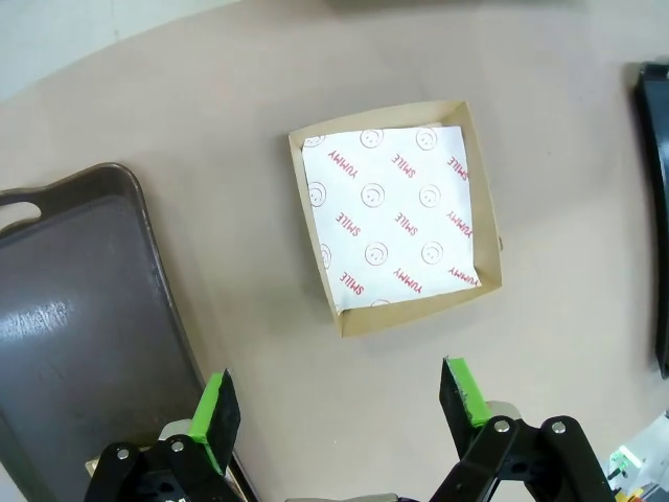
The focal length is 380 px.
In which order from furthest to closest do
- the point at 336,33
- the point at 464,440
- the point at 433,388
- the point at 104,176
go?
1. the point at 433,388
2. the point at 336,33
3. the point at 104,176
4. the point at 464,440

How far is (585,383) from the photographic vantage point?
1.100ft

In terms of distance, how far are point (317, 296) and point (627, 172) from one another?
0.34 meters

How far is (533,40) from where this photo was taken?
27.3 centimetres

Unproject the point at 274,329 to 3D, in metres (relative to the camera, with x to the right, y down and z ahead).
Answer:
(-0.045, 0.056, 0.279)

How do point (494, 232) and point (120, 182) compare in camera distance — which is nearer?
point (120, 182)

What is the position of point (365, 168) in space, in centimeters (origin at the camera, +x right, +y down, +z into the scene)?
(2.3, -6.3, 26.7)

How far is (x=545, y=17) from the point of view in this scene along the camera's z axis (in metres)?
0.27

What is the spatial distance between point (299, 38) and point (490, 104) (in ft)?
0.53

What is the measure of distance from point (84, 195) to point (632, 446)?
3.175ft

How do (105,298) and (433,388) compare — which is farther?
(433,388)

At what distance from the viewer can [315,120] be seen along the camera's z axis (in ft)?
0.85

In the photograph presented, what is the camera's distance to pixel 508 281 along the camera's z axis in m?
0.30

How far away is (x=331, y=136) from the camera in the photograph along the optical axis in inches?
10.05

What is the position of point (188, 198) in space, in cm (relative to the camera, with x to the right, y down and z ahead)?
(-10.4, -4.1, 25.7)

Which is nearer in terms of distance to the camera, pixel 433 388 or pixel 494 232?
pixel 494 232

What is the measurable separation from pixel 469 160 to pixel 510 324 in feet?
0.49

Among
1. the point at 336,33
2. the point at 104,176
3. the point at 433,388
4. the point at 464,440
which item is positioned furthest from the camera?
the point at 433,388

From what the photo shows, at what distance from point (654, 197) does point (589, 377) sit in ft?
0.71

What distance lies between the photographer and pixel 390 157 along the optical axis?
0.27 metres

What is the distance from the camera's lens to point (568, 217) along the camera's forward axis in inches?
11.81

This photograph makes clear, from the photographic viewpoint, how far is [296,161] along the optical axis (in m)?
0.25

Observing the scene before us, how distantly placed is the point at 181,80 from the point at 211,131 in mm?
48
